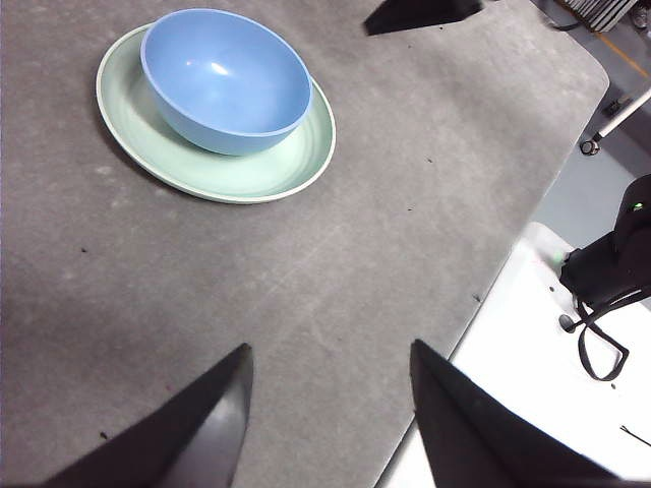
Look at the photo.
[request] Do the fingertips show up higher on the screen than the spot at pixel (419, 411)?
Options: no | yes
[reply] yes
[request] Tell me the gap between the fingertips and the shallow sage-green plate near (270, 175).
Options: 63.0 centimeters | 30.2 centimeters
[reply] 30.2 centimeters
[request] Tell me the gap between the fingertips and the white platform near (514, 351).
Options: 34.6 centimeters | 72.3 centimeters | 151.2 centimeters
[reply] 34.6 centimeters
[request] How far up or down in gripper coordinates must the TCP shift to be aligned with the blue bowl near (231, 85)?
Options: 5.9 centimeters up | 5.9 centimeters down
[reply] 5.9 centimeters up
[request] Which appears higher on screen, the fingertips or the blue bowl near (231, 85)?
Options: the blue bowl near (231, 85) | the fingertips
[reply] the blue bowl near (231, 85)
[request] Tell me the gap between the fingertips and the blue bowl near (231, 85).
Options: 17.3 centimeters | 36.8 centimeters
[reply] 36.8 centimeters
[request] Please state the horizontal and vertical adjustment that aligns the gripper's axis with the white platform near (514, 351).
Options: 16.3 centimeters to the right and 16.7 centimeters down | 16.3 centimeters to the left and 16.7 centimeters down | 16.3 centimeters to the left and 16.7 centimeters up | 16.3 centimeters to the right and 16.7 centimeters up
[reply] 16.3 centimeters to the right and 16.7 centimeters down
